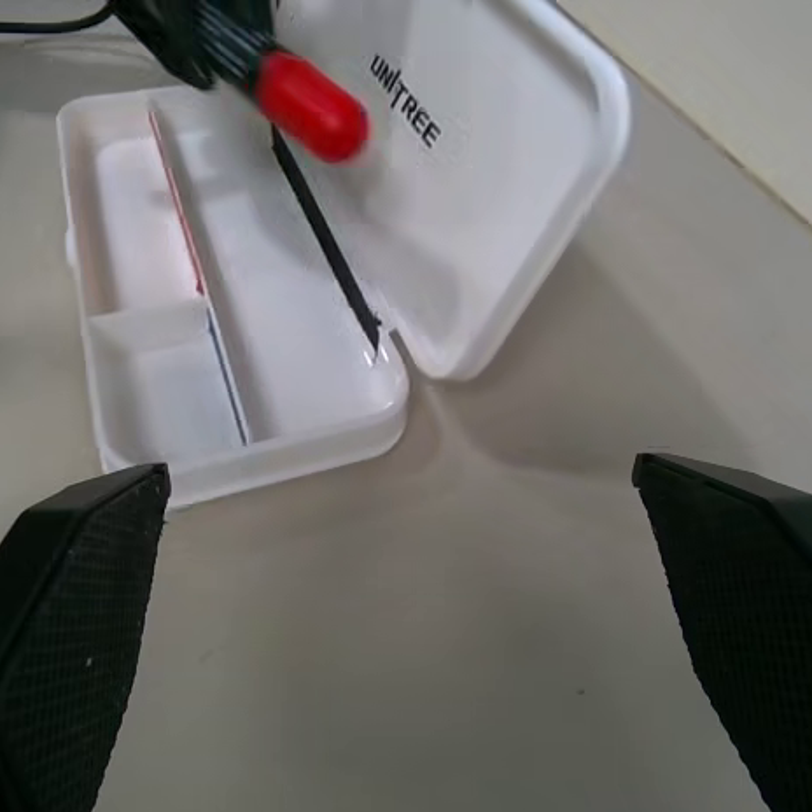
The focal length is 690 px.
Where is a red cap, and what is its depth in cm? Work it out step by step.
Pixel: (300, 97)
Opposite edges: (288, 132), (329, 80)
Size in pixels = √((329 - 288)² + (132 - 80)²) = 66 px
Physical size ≈ 1.6 cm
Distance = focal length · physical size / size in pixels = 690 · 1.6 / 66 = 16.7 cm
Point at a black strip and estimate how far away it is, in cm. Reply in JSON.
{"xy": [287, 165], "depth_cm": 27.4}
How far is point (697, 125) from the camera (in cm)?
33.4
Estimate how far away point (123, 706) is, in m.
0.09
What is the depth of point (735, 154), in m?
0.32
